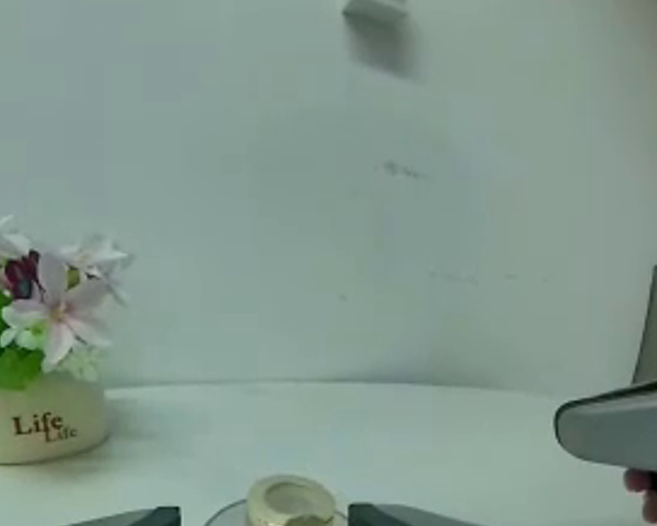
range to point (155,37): 0.39 m
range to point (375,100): 0.51 m
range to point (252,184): 0.44 m
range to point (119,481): 0.20 m
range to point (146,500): 0.19 m
